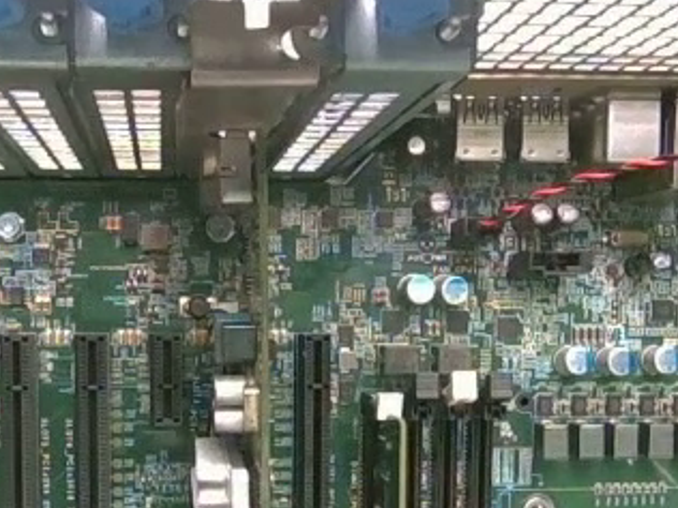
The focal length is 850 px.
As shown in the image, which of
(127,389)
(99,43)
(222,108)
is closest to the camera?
(99,43)

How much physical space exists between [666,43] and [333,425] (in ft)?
0.407

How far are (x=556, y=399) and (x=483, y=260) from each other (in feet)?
0.151

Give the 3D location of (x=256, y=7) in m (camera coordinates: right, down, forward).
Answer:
(-0.013, -0.037, 0.132)

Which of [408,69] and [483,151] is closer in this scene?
[408,69]

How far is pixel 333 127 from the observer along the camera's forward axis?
177 millimetres

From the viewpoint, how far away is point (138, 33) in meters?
0.128

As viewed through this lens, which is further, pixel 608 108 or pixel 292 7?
pixel 608 108

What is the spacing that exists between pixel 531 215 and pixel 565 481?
0.256ft

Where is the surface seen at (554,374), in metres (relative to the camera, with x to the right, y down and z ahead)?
(0.062, 0.035, 0.254)

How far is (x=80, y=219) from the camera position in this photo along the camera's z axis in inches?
9.07

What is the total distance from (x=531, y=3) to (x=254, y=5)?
0.063 metres

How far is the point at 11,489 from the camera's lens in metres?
0.218

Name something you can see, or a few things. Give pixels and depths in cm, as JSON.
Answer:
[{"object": "green motherboard", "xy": [106, 260], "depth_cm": 23.1}]

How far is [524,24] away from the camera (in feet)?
0.605

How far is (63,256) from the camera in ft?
0.750

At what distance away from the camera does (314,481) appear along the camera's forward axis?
23.5cm

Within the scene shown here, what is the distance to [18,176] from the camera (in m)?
0.223
